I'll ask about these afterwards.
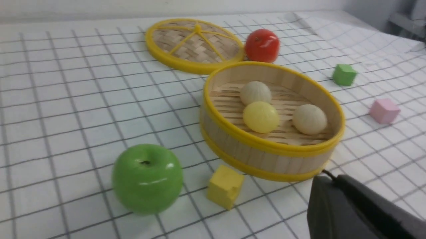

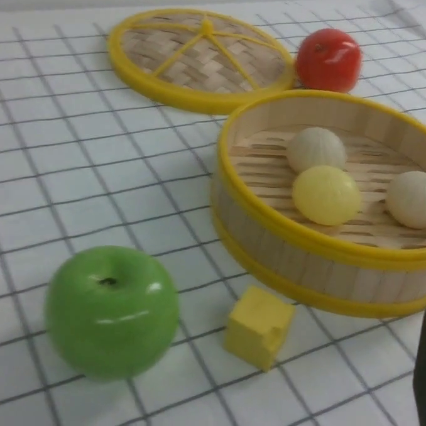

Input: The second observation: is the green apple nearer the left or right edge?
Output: left
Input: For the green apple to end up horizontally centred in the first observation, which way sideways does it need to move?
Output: right
